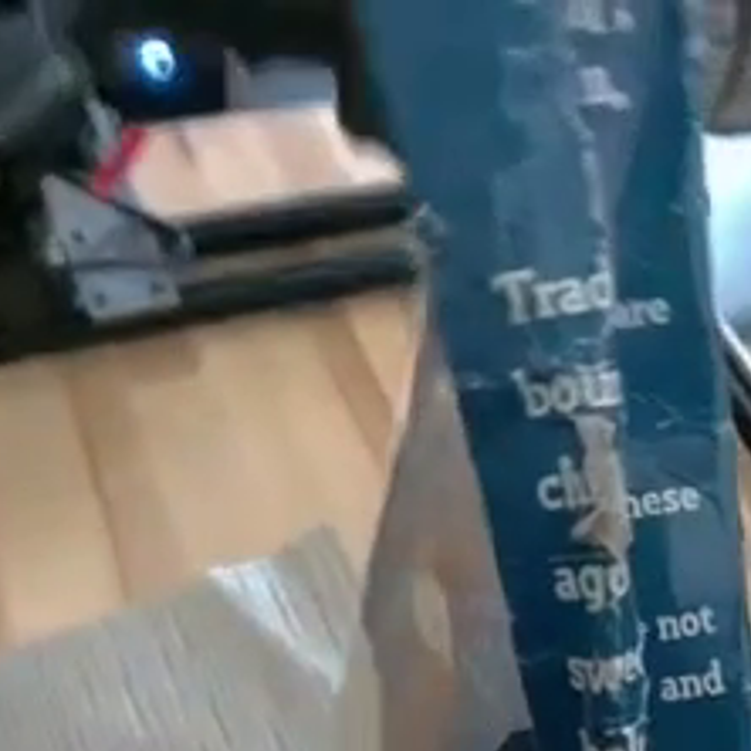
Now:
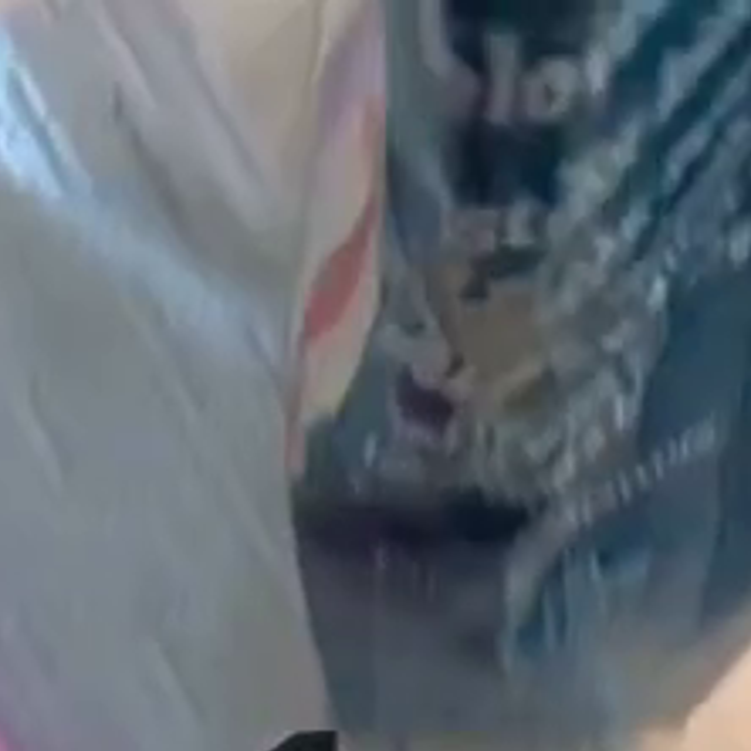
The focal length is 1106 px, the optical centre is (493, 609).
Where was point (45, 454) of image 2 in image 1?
[273, 749]
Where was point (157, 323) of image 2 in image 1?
[324, 693]
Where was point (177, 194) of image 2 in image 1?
[337, 636]
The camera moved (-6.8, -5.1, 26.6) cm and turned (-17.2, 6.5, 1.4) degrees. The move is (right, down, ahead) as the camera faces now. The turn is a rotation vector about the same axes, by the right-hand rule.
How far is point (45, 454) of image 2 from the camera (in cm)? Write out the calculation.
In image 1: (273, 749)
Lens distortion: small
Without the rotation = (273, 749) rotated by (17.2, -6.5, -1.4) degrees = (136, 420)
Disparity in x = 136 - 45 = 91 px
Pixels from centre = 136 - 493 = -357 px
Depth = (focal length * move right - pixels from centre * move ahead) / disparity = (1106 * (-6.8) - (-357) * 26.6) / 91 = (-7520.8 - (-9496.2)) / 91 = 1975.4 / 91 = 21.7 cm
